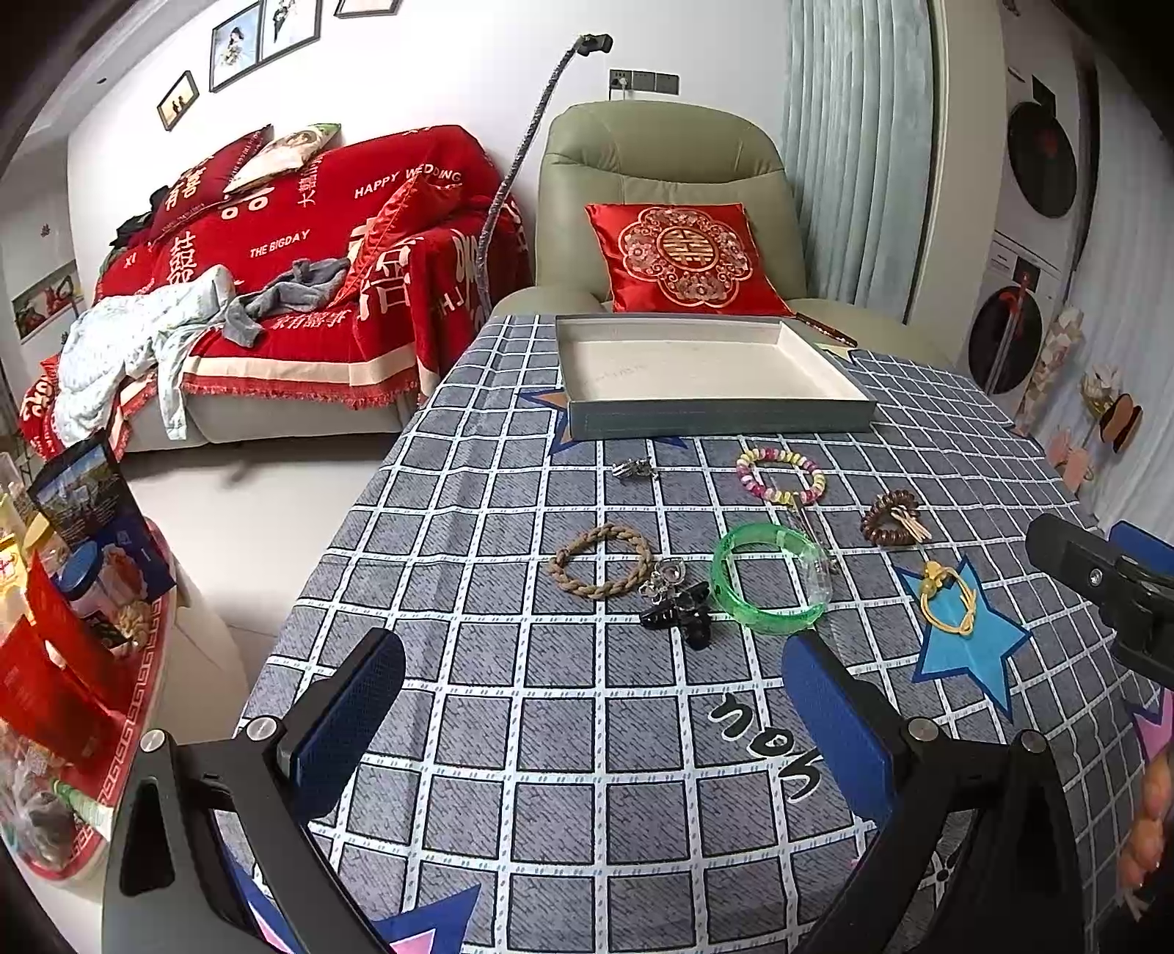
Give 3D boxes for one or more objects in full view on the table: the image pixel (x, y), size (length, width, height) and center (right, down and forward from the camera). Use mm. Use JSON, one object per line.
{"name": "black hair clip", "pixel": [686, 610], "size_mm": [36, 31, 16], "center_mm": [46, 71, 222]}

